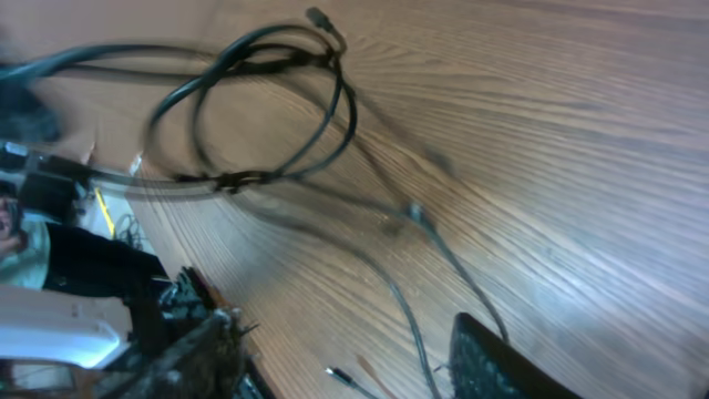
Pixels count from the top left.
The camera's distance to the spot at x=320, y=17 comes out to 0.62 m.
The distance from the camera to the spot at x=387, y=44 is 0.52 m.
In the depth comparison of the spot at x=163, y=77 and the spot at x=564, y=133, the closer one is the spot at x=564, y=133.
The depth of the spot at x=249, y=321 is 0.54 m.
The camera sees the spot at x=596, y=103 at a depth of 0.34 m.
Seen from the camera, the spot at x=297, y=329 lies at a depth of 0.48 m.
